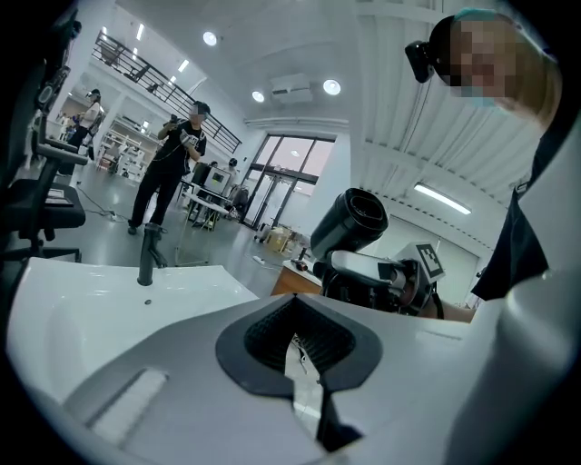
- Which is the more distant of the surface at x=396, y=179 and the surface at x=172, y=303?
= surface at x=396, y=179
- What's the length of the vector from the point located at x=349, y=221 to the surface at x=263, y=242? Give it in cm. Just the number.
= 367
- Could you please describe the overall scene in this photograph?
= The photograph shows a spacious indoor workspace with a high pale ceiling, bright lights and a glass-paned doorway, seen through a wide-angle lens. A person with a blurred face and a head-mounted device leans in at the right, while other people stand farther back on the left. Smooth pale surfaces and a dark, ridged opening occupy the foreground.
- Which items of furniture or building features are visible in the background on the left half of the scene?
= An office chair, an upper-level railing, ceiling lights and a table.
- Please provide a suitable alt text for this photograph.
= A wide-angle, low view of a bright indoor workspace shows several people and a dark cylindrical object near a pale surface.
- am i right that the surface at x=201, y=270 is further from camera than the point located at x=349, y=221
= Yes.
